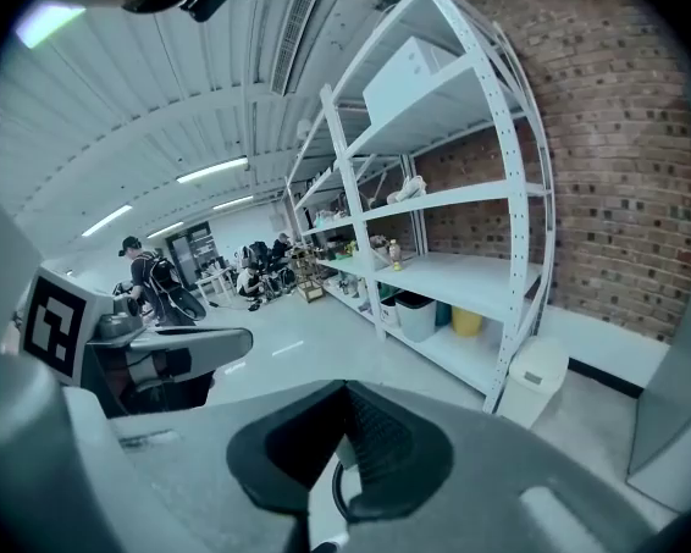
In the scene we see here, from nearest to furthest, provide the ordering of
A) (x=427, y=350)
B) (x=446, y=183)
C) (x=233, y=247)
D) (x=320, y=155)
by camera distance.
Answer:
(x=427, y=350)
(x=446, y=183)
(x=320, y=155)
(x=233, y=247)

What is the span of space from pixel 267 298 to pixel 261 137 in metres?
2.887

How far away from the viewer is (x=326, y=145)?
1.724 metres

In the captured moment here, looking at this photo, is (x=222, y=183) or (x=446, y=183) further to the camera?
(x=222, y=183)

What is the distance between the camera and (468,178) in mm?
1034

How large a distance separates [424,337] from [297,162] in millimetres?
2202

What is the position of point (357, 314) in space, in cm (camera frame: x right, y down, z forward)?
(13.0, 42.5, 203.0)

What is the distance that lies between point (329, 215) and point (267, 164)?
9.704ft

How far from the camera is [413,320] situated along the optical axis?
1.026 metres

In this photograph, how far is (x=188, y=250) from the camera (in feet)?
16.049

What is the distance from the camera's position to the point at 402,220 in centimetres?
173.0

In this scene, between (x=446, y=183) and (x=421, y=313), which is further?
(x=446, y=183)

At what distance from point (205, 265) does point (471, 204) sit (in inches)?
203.64

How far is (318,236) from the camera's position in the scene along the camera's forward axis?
394.5 centimetres

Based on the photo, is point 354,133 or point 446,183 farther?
point 354,133

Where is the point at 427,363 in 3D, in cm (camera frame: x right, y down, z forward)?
(56.5, 58.6, 111.4)

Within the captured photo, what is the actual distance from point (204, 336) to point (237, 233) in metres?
6.131

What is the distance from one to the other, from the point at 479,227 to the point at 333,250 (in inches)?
61.28

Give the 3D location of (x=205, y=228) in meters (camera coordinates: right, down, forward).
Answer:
(-4.383, -1.567, 4.969)

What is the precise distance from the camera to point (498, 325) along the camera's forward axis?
0.974 m

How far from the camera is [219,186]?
397.7cm

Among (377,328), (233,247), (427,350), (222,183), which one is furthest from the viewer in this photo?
(233,247)

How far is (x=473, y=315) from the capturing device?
3.014 feet
